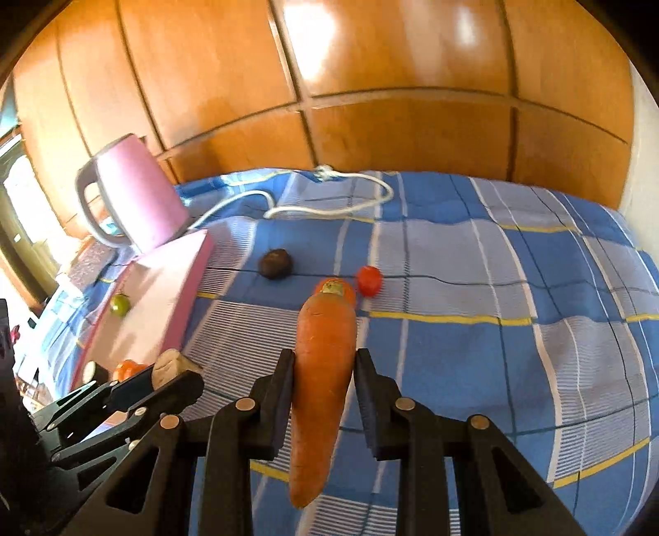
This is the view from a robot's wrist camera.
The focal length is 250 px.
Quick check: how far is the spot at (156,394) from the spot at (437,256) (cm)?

Approx. 28.6 cm

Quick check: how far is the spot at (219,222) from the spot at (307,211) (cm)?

Approx. 16.5 cm

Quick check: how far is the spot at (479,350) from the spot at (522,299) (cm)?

Approx. 8.3 cm

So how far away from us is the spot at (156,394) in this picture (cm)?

Approx. 10.8 cm

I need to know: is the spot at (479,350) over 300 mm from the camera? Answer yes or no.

No

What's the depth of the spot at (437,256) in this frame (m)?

Approx. 0.265 m

